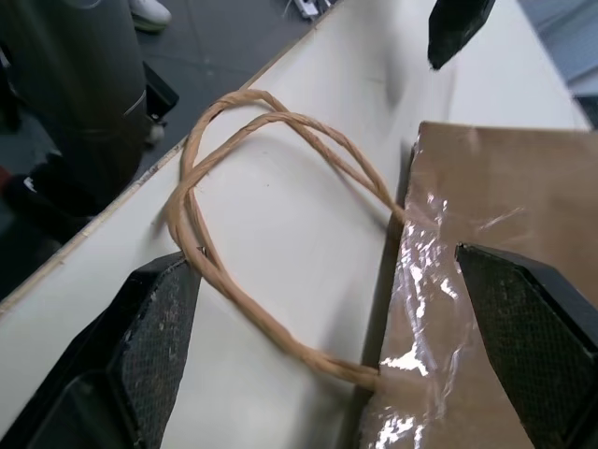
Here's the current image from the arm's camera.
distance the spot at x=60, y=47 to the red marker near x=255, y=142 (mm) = No red marker in this image
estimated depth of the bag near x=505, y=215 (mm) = 156
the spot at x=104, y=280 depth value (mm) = 89
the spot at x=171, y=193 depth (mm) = 108
